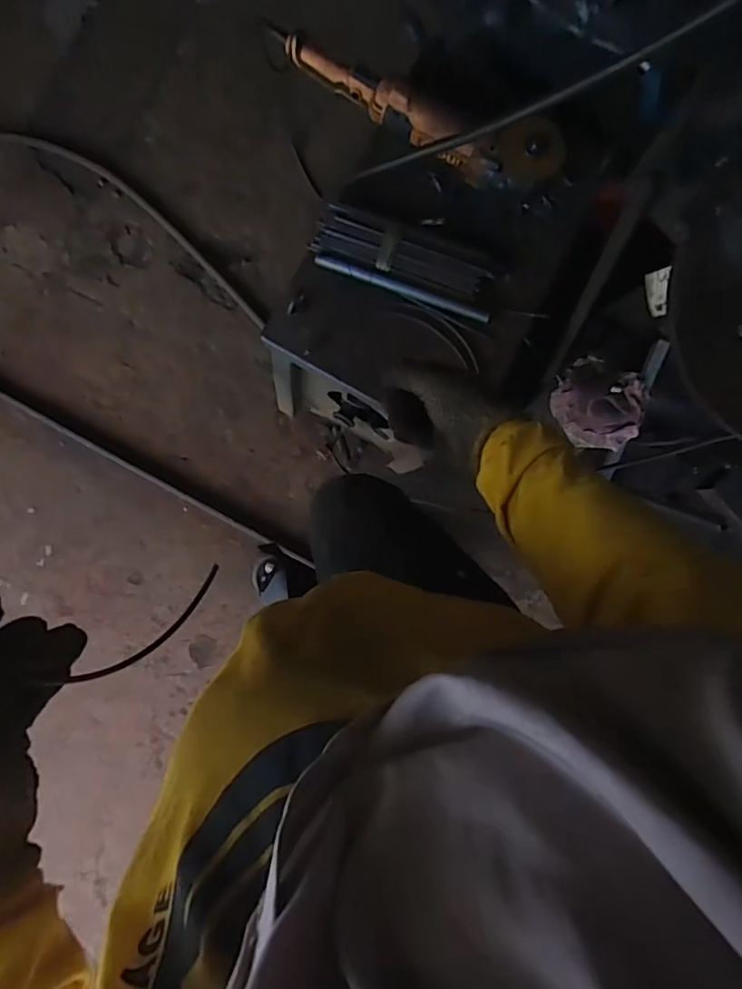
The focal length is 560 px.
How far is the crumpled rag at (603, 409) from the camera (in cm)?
112.2
